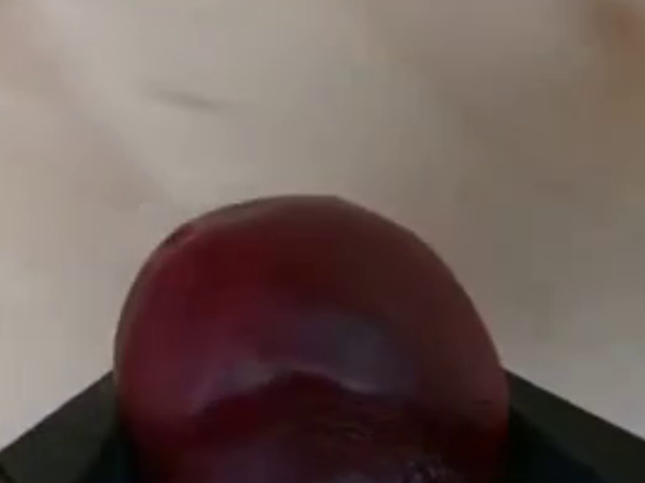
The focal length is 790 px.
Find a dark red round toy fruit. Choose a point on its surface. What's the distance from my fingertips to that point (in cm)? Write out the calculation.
Where the fingertips would meet: at (298, 391), depth ≈ 10.9 cm
Dark red round toy fruit: at (310, 395), depth ≈ 7.9 cm
Ahead = object depth - fingertip depth = 7.9 - 10.9 = -3.0 cm
Right of the fingertips ≈ -0.2 cm
Down from the fingertips ≈ -0.5 cm
Total distance = √(ahead² + right² + down²) = √((-3.0)² + (-0.2)² + (-0.5)²) = 3.0 cm
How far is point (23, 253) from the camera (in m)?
0.158
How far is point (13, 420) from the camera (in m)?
0.176
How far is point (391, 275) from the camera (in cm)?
8.4
